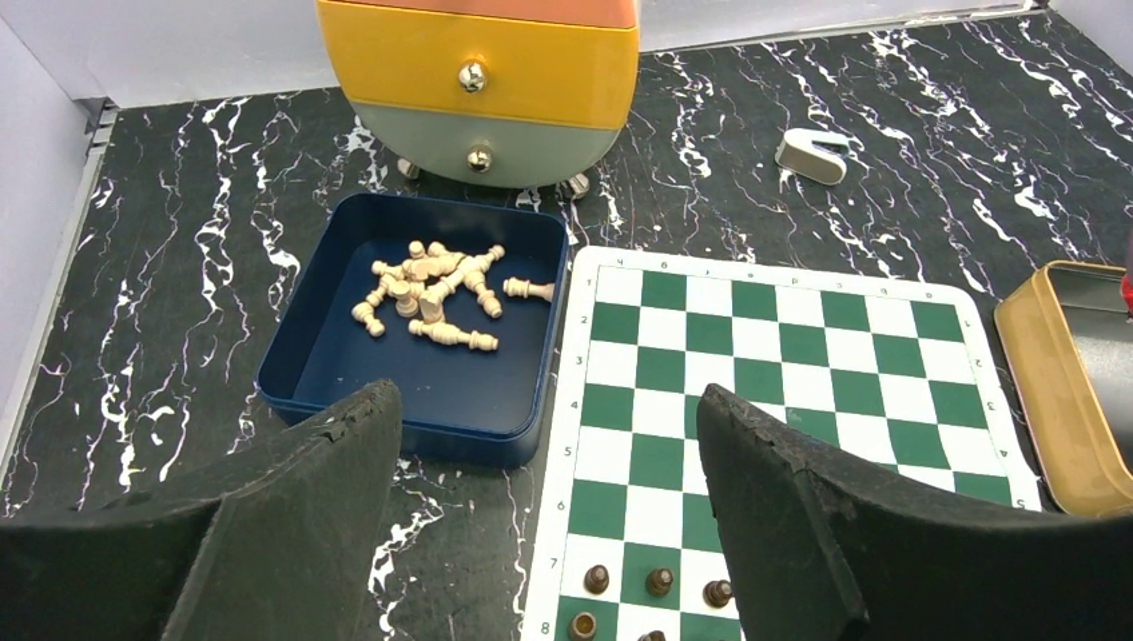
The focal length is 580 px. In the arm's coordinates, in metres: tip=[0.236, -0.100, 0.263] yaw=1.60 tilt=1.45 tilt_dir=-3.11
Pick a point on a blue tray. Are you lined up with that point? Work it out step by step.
Blue tray: at (469, 390)
Where the gripper would land if it went straight down: (541, 571)
Gap right in the image ≈ -0.054 m
Gap up in the image ≈ 0.125 m
Image right, in the arm's axes = (cos(yaw), sin(yaw)) = (cos(1.60), sin(1.60)) = (-0.029, 1.000)
Image up, in the arm's axes = (-sin(yaw), cos(yaw)) = (-1.000, -0.029)
Move = gap right · image right + gap up · image up = -0.054 · (-0.029, 1.000) + 0.125 · (-1.000, -0.029) = (-0.123, -0.058) m
New position = tip + move = (0.236, -0.100) + (-0.123, -0.058) = (0.113, -0.158) m
Length of the move = √((-0.123)² + (-0.058)²) = 0.136 m
Lined up (within 0.02 m)? 0.136 ≥ 0.02, so no
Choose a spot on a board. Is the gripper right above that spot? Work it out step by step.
Board: at (855, 354)
Where the gripper would land if it went straight down: (541, 571)
Gap right in the image ≈ 0.242 m
Gap up in the image ≈ 0.159 m
Image right, in the arm's axes = (cos(yaw), sin(yaw)) = (cos(1.60), sin(1.60)) = (-0.029, 1.000)
Image up, in the arm's axes = (-sin(yaw), cos(yaw)) = (-1.000, -0.029)
Move = gap right · image right + gap up · image up = 0.242 · (-0.029, 1.000) + 0.159 · (-1.000, -0.029) = (-0.166, 0.237) m
New position = tip + move = (0.236, -0.100) + (-0.166, 0.237) = (0.070, 0.137) m
Length of the move = √((-0.166)² + 0.237²) = 0.289 m
Lined up (within 0.02 m)? 0.289 ≥ 0.02, so no
